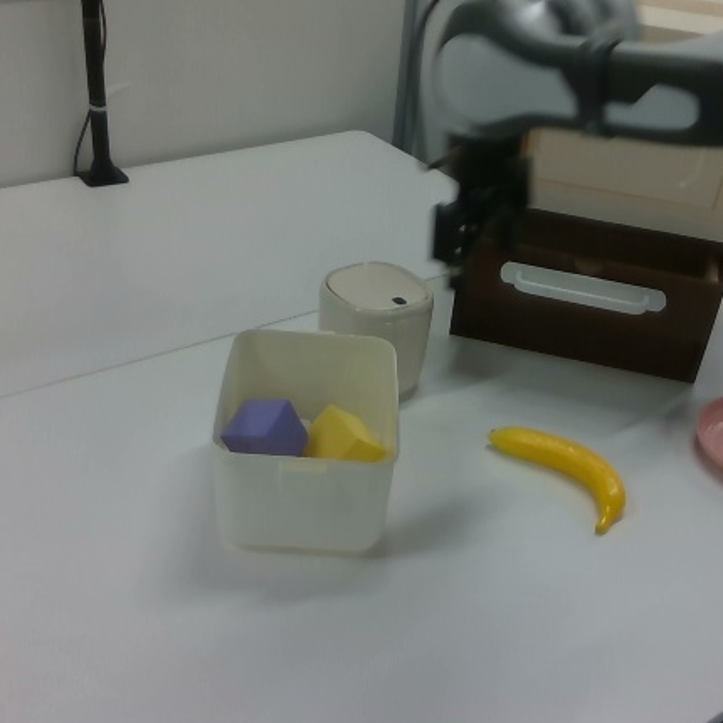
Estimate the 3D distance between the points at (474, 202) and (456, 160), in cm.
4.5
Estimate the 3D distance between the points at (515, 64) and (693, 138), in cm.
13.9
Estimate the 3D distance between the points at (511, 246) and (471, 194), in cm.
12.7
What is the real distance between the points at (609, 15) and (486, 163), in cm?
18.8
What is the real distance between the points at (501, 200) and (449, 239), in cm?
8.5
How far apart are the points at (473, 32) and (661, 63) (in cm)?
14.6
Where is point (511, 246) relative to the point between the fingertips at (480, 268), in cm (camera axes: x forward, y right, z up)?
1.7, 3.5, 2.5
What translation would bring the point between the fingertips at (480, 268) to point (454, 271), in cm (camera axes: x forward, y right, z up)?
-5.6, -3.0, -0.9
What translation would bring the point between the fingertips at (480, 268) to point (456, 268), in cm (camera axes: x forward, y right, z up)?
-5.8, -2.8, -0.6
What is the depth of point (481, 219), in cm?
98.0
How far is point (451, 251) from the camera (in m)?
0.965
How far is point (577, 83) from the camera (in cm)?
71.0
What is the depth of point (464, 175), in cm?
95.1
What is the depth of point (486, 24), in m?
0.742
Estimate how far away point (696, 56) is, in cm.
66.3
